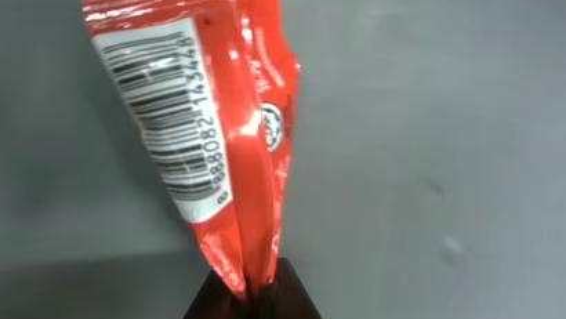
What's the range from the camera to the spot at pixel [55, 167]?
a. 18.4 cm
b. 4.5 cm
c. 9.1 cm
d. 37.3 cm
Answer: c
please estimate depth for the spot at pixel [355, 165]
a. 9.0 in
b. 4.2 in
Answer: b
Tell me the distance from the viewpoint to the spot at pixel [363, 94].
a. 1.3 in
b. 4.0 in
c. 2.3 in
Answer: b
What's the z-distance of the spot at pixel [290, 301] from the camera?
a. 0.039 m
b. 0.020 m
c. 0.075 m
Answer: c
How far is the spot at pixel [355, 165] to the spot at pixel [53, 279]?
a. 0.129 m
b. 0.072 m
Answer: b
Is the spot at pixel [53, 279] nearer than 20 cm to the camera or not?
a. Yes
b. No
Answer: a
